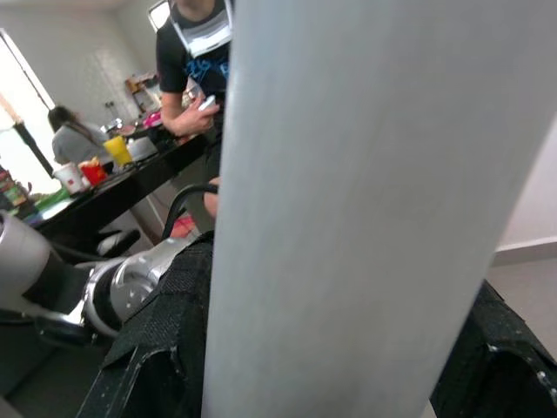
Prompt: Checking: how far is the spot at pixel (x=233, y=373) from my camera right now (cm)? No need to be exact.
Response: Its depth is about 6 cm.

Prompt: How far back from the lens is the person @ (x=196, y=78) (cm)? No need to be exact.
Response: 103 cm from the camera.

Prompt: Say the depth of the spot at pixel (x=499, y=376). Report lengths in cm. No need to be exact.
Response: Roughly 6 cm from the viewpoint.

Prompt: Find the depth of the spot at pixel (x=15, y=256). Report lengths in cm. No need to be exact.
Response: I'd estimate 26 cm.

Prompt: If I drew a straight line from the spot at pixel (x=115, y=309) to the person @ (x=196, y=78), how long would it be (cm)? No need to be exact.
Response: I get 89 cm.

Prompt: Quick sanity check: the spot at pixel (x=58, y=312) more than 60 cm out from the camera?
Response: no

